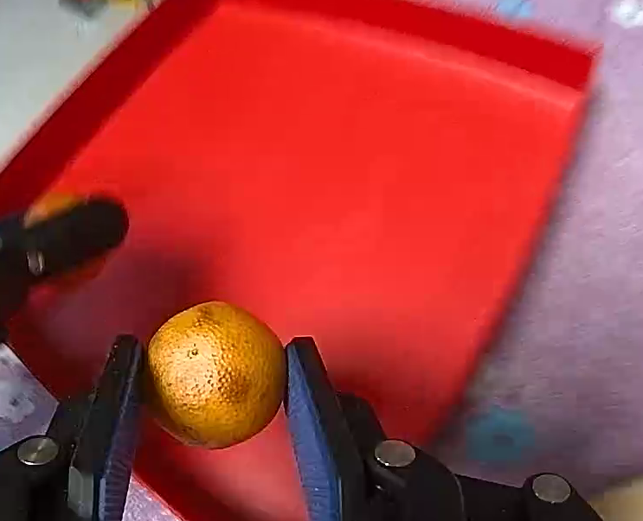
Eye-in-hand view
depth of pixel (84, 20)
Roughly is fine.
192 centimetres.
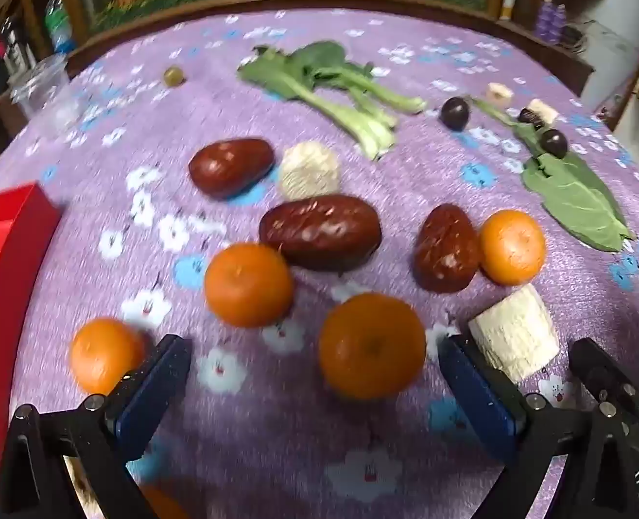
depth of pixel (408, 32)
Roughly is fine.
35 centimetres.
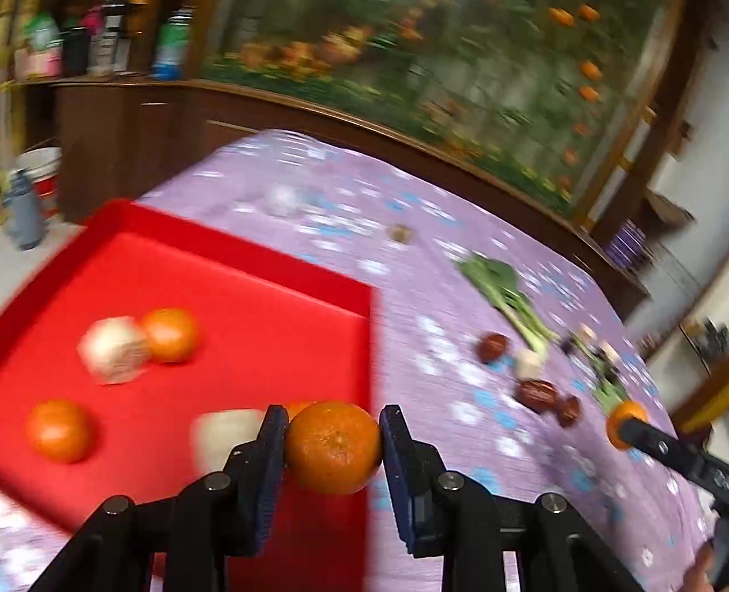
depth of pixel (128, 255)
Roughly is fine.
23 centimetres.
